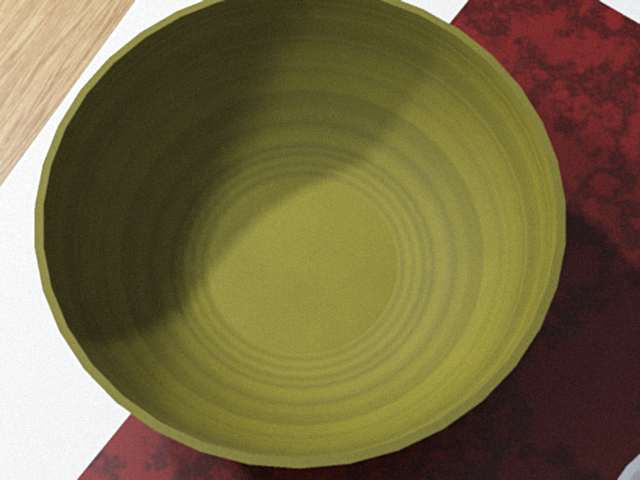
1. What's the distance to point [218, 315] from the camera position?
0.427 m.
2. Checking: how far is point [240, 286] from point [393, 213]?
0.064 m.
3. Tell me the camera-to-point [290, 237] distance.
0.439 m.
